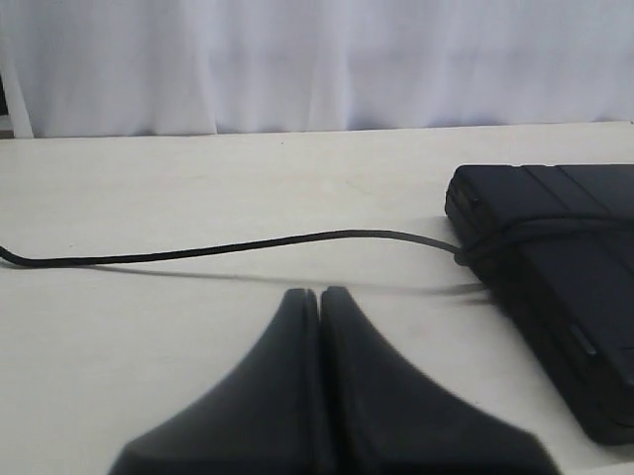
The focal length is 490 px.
1. pixel [370, 314] or pixel [189, 237] nearer to camera
That's pixel [370, 314].
